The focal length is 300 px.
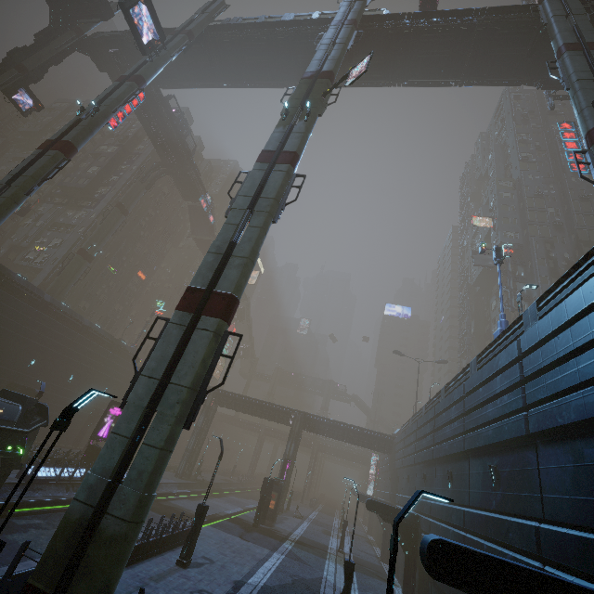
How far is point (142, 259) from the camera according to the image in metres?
57.1

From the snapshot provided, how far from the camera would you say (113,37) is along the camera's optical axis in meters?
34.3

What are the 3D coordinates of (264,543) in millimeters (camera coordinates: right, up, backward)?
(-2474, -18499, -22297)

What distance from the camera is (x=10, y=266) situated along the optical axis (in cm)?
4562

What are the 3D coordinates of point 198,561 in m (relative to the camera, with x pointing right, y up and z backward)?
(-5.07, -13.59, -15.23)

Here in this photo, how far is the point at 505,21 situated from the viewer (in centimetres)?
2495

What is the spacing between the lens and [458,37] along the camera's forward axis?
26406 mm

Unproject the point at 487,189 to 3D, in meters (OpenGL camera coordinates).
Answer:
(38.43, 21.60, -59.84)

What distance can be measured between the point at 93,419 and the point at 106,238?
24690 millimetres

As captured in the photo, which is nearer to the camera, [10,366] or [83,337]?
[10,366]

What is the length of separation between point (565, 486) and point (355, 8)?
34.7 meters

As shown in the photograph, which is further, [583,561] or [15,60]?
[15,60]

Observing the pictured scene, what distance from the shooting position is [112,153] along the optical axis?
52969 mm

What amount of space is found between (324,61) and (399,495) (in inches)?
1475

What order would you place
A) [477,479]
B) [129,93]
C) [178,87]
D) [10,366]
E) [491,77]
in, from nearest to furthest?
[477,479]
[129,93]
[491,77]
[10,366]
[178,87]

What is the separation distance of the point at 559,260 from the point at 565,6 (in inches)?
1253

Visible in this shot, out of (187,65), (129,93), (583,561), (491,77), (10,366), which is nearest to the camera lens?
(583,561)

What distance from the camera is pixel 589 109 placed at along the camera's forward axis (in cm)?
1444

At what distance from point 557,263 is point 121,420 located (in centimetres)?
5145

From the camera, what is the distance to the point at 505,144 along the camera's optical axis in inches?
2314

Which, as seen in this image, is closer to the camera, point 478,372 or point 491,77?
point 478,372

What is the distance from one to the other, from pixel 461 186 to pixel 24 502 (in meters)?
94.3

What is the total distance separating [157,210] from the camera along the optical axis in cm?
5847
